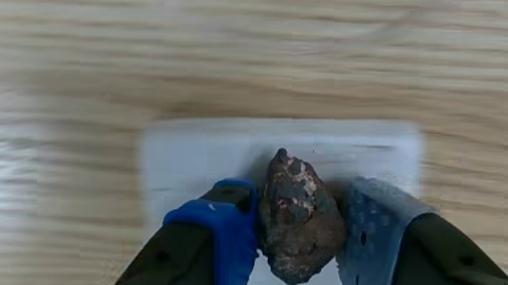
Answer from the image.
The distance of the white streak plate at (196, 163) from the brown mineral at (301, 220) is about 1.1 inches.
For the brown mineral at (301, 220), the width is 0.8 inches.
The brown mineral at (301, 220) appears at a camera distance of 4.9 inches.
